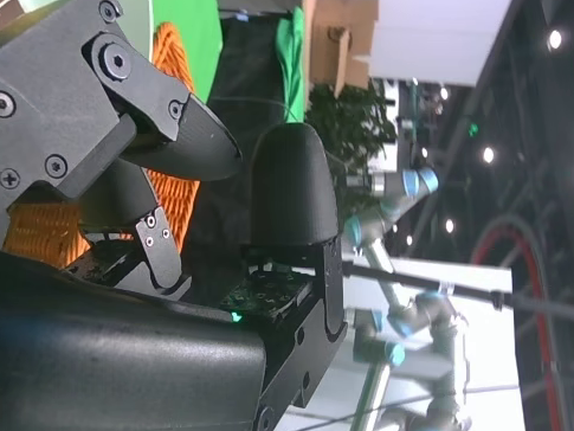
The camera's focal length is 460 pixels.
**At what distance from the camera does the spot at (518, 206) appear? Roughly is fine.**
Somewhere near 443 centimetres.

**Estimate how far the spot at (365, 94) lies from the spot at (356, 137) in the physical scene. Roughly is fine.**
They're about 43 centimetres apart.

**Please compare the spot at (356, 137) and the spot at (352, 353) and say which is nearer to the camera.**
The spot at (352, 353).

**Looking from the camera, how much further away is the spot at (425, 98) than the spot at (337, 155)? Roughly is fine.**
By about 118 centimetres.

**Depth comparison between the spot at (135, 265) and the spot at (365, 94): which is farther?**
The spot at (365, 94) is the more distant one.

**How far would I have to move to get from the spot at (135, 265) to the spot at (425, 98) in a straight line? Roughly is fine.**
Looks like 569 centimetres.

